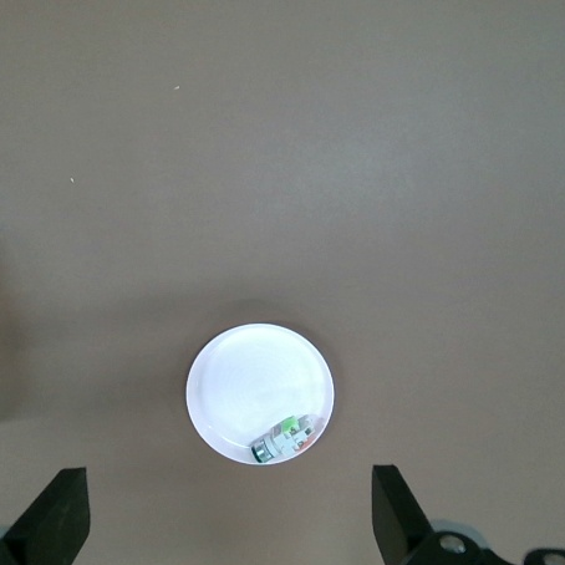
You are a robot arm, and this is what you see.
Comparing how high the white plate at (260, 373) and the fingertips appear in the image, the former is higher.
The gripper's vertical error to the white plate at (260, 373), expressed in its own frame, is 8 cm down.
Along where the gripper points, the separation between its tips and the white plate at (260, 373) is 44 cm.
